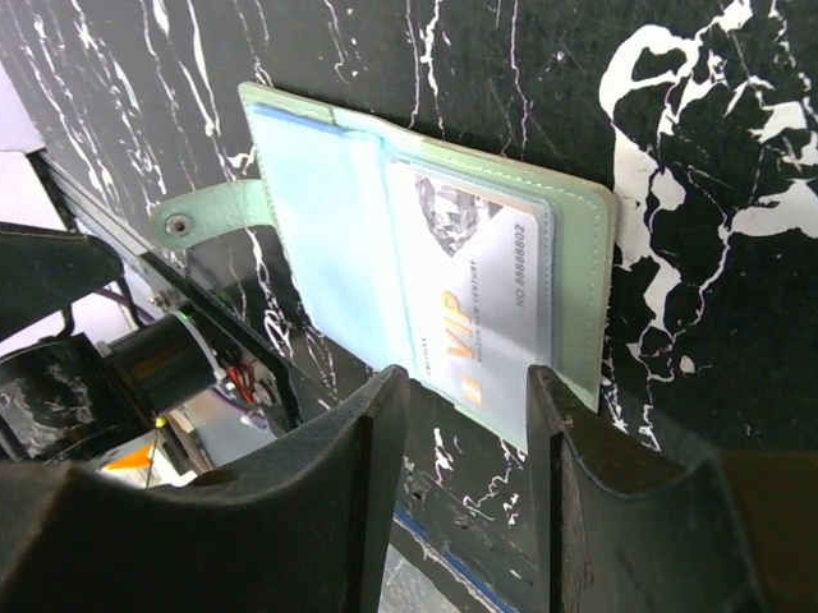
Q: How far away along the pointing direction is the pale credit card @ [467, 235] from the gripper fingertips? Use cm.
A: About 3.0 cm
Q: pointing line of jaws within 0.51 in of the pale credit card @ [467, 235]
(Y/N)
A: N
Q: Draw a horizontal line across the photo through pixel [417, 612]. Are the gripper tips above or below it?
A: Above
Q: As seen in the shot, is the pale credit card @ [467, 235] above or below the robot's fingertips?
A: Above
